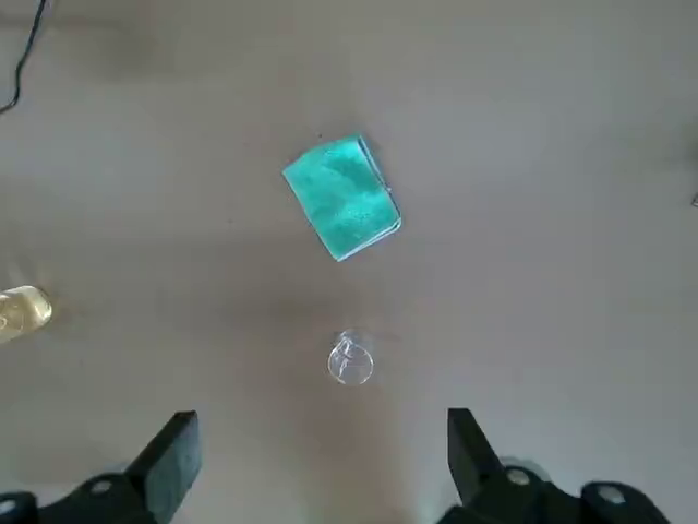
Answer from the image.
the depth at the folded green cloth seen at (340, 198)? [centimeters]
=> The depth is 57.2 centimeters.
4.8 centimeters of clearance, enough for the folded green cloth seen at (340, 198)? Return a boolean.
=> False
